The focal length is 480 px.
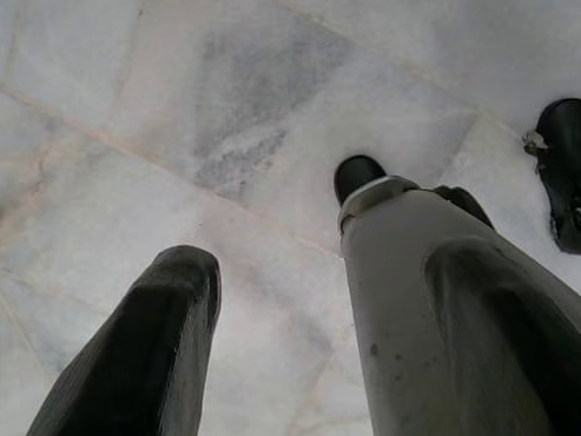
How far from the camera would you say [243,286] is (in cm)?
64.7

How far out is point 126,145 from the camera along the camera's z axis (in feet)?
2.046

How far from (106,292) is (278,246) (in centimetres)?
25.1

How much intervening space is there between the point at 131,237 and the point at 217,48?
0.269 m

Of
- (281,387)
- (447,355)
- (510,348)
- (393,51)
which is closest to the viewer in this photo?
(510,348)

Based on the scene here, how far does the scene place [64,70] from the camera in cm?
61.2

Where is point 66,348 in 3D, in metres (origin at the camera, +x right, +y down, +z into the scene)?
(-0.323, 0.189, 0.684)

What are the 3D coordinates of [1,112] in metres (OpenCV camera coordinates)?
(-0.374, -0.136, 0.628)

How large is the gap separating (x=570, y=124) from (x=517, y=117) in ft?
0.192

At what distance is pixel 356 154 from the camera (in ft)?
1.986

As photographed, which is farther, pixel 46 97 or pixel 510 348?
pixel 46 97

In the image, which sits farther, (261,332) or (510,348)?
(261,332)

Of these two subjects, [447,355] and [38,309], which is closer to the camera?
[447,355]

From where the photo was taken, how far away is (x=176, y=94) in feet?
1.995

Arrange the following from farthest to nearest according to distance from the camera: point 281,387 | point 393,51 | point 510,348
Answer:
1. point 281,387
2. point 393,51
3. point 510,348

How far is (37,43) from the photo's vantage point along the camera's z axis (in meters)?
0.609

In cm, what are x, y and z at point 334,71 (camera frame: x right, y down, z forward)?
(5.4, -17.7, 59.0)

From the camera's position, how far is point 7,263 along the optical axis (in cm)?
66.6

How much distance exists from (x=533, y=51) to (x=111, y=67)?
1.683 feet

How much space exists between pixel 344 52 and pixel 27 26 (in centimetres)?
39.5

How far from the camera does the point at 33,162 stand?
637 millimetres

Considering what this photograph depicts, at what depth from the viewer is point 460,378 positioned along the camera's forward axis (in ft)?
0.281

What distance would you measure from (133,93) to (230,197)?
17.7cm
